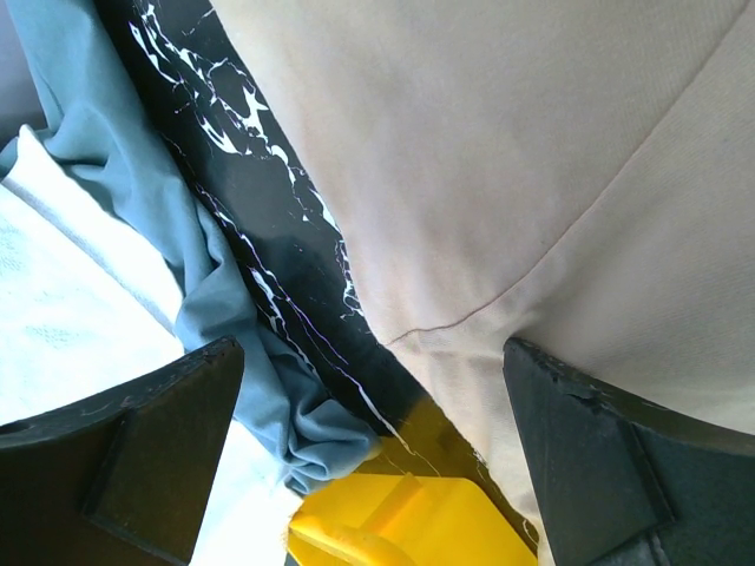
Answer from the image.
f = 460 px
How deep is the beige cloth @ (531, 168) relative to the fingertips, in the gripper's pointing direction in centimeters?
1.2 centimetres.
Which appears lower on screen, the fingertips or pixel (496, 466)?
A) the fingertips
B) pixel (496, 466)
B
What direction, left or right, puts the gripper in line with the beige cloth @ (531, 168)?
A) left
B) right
B
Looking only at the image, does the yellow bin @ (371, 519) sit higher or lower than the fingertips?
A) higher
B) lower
B
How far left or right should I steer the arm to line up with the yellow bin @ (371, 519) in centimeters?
0.2 centimetres to the left.
